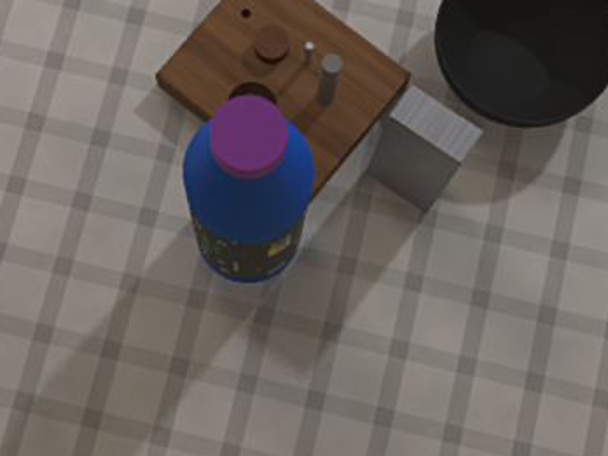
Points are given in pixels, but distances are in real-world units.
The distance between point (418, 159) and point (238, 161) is 0.14 meters.
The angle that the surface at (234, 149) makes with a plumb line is 90°.
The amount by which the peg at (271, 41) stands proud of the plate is 0.01 meters.
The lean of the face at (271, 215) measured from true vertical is 24°.
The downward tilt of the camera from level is 77°.
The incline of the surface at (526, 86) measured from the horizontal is 0°.
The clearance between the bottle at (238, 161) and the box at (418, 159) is 0.04 meters.
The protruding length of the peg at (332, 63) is 0.05 meters.
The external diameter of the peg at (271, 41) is 0.02 meters.
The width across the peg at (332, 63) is 0.01 meters.
